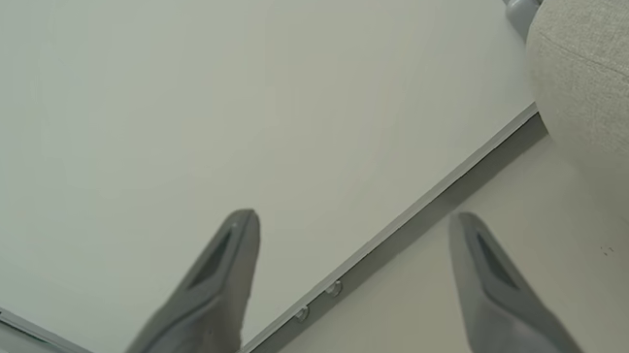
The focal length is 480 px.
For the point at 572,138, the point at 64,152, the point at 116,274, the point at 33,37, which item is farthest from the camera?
the point at 116,274

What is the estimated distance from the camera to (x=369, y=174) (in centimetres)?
78.7

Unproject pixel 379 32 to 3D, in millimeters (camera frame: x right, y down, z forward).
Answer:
(93, -205, 680)

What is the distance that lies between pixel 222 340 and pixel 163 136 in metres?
0.684

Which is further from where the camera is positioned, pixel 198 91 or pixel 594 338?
pixel 198 91

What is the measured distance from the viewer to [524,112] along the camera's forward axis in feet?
2.465

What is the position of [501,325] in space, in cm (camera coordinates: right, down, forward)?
(3.2, 2.6, 8.0)

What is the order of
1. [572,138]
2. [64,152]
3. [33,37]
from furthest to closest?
[64,152] → [33,37] → [572,138]

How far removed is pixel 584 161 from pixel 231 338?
0.418 meters

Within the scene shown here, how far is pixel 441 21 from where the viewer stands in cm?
67.8

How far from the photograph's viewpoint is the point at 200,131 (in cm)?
73.3

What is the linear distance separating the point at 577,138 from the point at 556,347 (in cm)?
37.4

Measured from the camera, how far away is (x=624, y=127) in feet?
1.008

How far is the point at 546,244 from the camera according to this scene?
2.156 ft

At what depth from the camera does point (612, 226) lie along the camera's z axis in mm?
598

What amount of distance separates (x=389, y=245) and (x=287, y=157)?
0.991 ft

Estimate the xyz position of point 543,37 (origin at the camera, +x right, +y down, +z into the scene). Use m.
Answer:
(0.198, -0.121, 0.406)

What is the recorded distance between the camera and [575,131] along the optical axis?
38.8 centimetres

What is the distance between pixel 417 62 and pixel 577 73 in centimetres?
36.5

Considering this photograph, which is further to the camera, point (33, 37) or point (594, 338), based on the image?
point (33, 37)

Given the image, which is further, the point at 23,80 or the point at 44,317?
the point at 44,317

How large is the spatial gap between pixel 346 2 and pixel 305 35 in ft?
0.235

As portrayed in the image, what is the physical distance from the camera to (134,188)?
77.0cm
